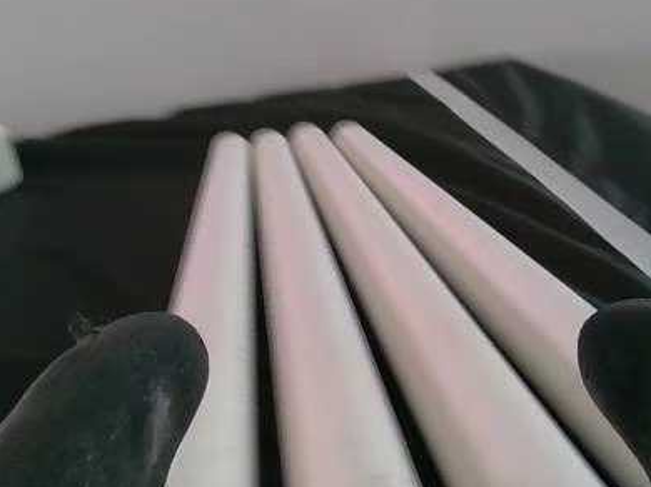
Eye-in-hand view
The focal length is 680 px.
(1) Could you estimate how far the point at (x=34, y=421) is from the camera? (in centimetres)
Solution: Approximately 6.8cm.
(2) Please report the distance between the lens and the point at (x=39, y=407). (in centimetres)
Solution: Looks like 7.0cm.
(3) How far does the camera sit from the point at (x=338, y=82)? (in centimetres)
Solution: I'd say 55.3cm.
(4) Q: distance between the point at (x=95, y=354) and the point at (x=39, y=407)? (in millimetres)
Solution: Approximately 11mm.
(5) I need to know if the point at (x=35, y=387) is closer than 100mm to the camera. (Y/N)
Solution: Y
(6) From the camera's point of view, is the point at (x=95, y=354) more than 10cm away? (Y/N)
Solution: N
